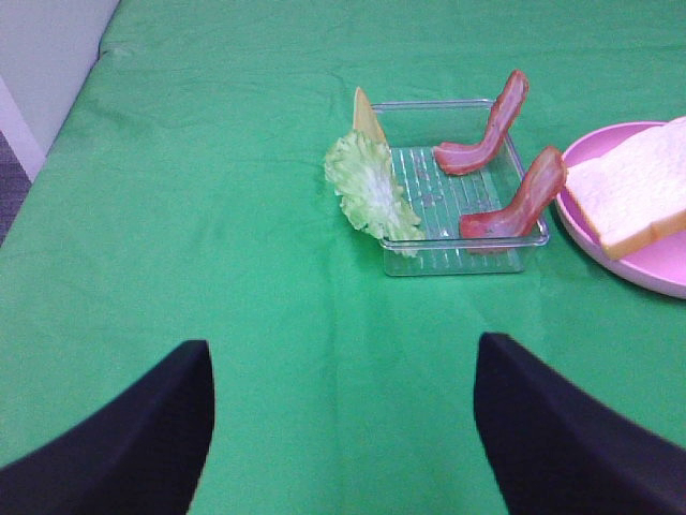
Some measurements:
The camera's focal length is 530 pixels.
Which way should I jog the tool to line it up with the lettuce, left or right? right
